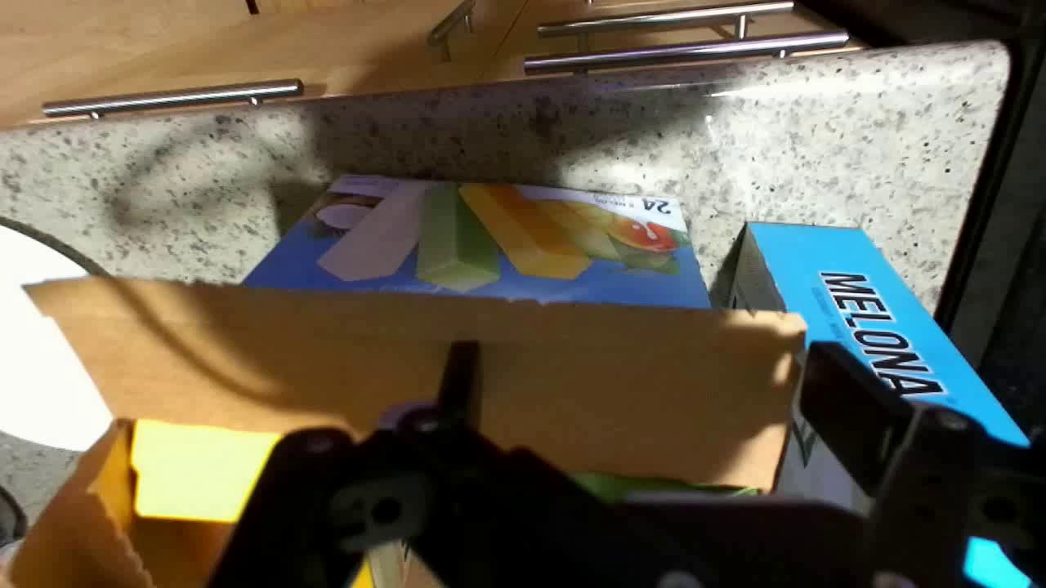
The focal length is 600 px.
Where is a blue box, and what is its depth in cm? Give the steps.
Position in the image: (354, 247)
Opposite edges: (290, 230), (693, 251)
Apparent size = √((693 − 290)² + (251 − 230)²) = 404 px
Real size ≈ 20.6 cm
Distance = focal length × real size / apparent size = 600 × 20.6 / 404 = 30.6 cm
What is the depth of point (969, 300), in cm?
34.6
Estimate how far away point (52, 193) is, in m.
0.40
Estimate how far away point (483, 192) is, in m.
0.34
